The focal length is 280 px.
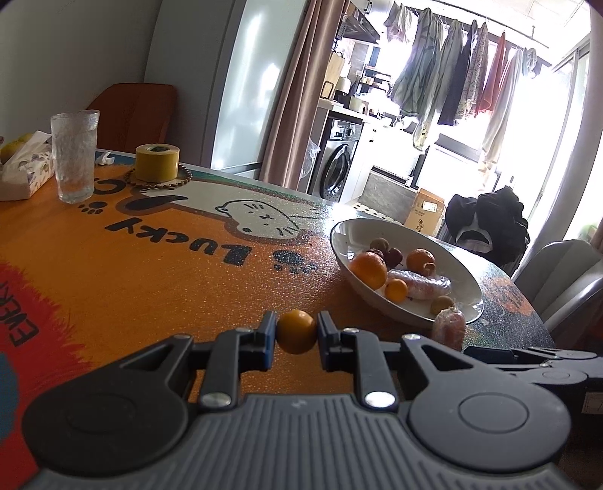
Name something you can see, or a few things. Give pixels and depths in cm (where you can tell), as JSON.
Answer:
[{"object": "dining table", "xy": [113, 264], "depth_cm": 23.3}, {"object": "tall pale fridge", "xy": [241, 83], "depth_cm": 84.5}, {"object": "tissue box", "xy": [26, 170]}, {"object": "drinking glass", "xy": [74, 155]}, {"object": "brown curtain", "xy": [298, 94], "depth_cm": 106.6}]

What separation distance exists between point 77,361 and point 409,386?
202mm

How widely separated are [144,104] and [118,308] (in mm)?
965

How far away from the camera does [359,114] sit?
1.782m

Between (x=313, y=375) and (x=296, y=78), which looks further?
(x=296, y=78)

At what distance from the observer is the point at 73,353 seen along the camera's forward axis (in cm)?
14.3

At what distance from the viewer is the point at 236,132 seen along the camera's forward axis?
0.961 metres

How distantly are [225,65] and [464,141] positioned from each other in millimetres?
2309

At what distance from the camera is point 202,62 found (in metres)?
0.782

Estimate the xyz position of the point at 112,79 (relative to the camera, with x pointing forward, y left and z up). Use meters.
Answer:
(0.820, 0.778, 0.724)

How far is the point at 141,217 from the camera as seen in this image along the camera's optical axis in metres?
0.313

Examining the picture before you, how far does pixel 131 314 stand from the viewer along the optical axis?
0.192 m

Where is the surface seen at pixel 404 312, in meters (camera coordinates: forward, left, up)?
(0.223, -0.092, -0.052)

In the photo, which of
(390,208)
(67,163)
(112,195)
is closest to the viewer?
(67,163)

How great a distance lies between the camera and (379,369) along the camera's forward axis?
0.240 feet

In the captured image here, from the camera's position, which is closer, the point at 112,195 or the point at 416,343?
the point at 416,343

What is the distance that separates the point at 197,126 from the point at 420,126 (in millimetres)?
1628

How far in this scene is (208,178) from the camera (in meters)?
0.479
